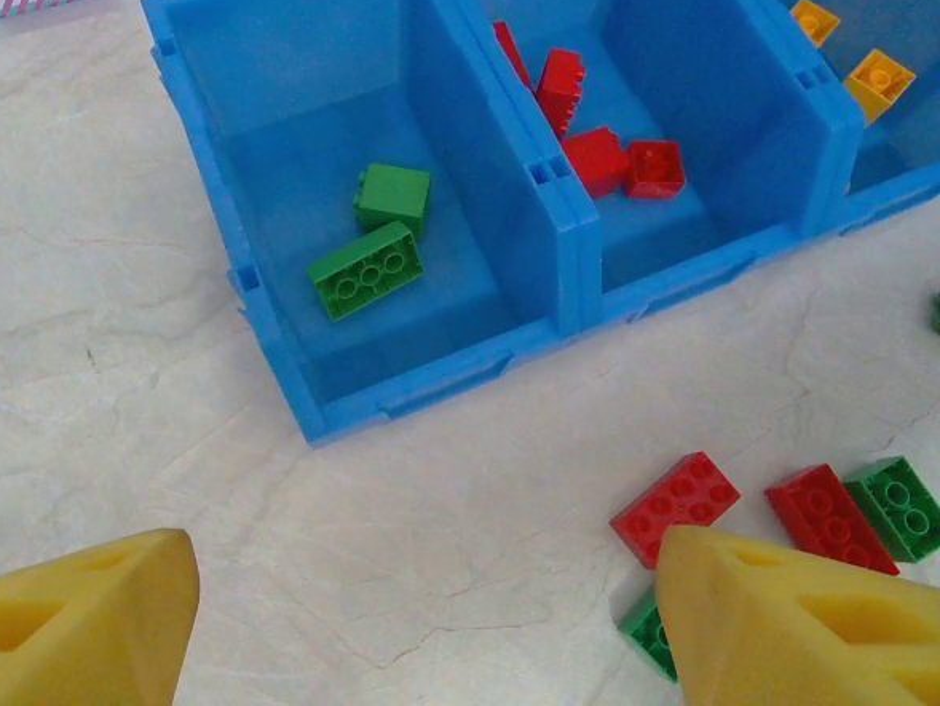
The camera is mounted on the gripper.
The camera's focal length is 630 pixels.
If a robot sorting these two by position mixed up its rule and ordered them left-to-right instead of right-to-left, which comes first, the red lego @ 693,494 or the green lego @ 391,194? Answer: the green lego
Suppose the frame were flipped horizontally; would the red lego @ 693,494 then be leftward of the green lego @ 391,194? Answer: yes
